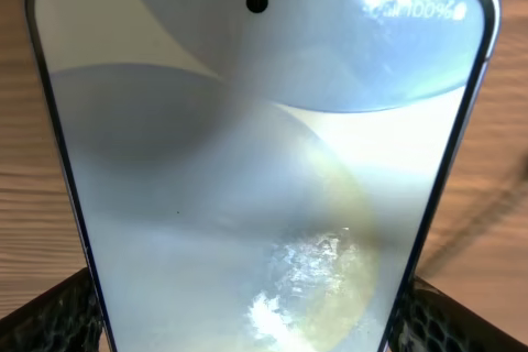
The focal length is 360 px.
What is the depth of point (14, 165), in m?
0.174
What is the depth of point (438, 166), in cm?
6.7
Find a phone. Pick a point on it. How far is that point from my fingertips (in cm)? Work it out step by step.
Where the fingertips would meet: at (250, 289), depth ≈ 9.5 cm
Phone: at (261, 88), depth ≈ 6.1 cm
Forward = object depth - fingertip depth = 6.1 - 9.5 = -3.4 cm
Right of the fingertips ≈ 0.2 cm
Down from the fingertips ≈ -4.6 cm
Total distance = √(forward² + right² + down²) = √((-3.4)² + 0.2² + (-4.6)²) = 5.7 cm
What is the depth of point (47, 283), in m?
0.208
